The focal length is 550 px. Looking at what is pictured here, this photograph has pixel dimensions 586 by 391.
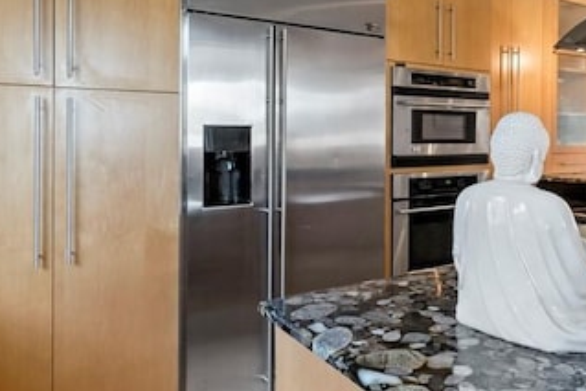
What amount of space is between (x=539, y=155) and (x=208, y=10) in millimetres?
1680

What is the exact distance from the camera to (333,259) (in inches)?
110

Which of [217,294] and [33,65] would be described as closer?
[33,65]

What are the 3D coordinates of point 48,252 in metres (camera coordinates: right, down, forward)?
(-0.89, 0.20, 2.23)

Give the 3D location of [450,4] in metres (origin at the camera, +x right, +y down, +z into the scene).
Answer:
(0.93, -1.12, 3.05)

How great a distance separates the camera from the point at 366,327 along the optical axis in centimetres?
130

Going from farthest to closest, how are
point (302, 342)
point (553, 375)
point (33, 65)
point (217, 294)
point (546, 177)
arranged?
point (546, 177) > point (217, 294) > point (33, 65) > point (302, 342) > point (553, 375)

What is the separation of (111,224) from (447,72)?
196cm

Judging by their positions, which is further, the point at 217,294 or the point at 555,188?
the point at 555,188

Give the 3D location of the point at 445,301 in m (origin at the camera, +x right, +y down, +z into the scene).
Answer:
(0.41, 0.28, 1.47)

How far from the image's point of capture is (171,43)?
2.33 meters

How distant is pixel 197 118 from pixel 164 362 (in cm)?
103

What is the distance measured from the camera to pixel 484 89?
3.25 m

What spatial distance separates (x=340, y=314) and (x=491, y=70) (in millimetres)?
2629

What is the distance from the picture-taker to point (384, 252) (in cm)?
295

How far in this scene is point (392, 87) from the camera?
114 inches

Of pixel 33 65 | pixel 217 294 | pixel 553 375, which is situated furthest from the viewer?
pixel 217 294

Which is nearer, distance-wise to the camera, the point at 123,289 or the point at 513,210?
the point at 513,210

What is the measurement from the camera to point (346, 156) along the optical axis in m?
2.75

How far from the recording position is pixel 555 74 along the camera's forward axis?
12.6 ft

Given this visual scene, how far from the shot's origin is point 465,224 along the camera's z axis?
1.19m

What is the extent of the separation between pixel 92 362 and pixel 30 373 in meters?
0.21

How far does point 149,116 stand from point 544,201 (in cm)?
171
